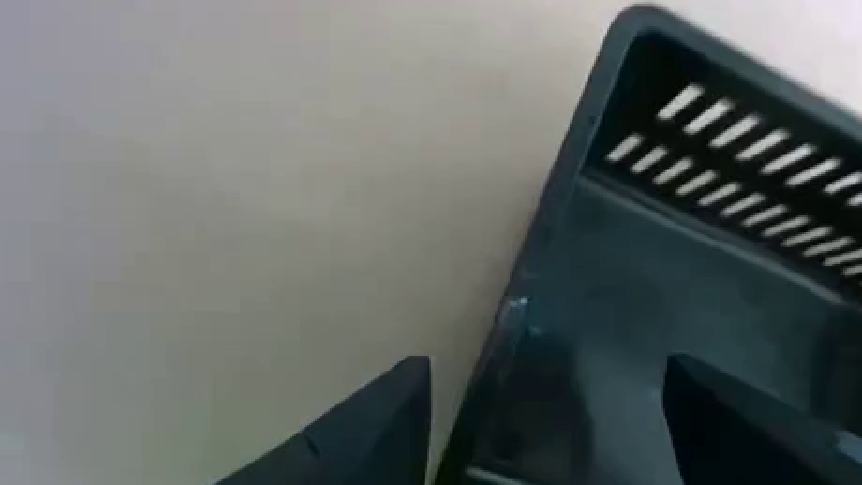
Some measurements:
Is the gap between the fingertips and the black basket at (810, 345) smaller than 0.17m? Return a boolean.
true

